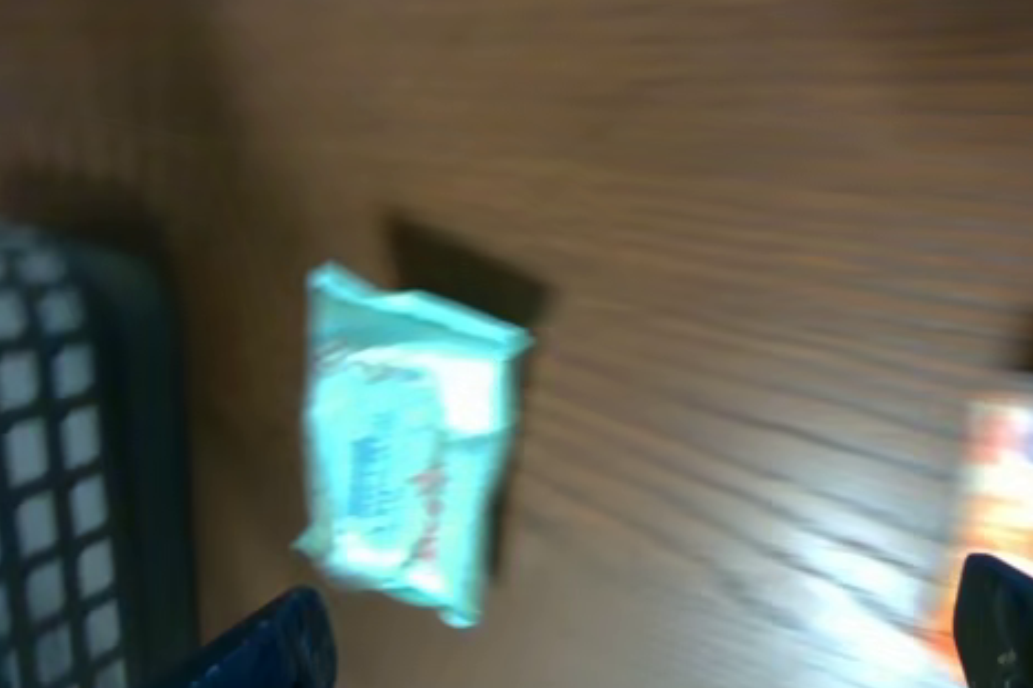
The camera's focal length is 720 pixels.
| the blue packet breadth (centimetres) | 7 |
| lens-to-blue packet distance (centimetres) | 24 |
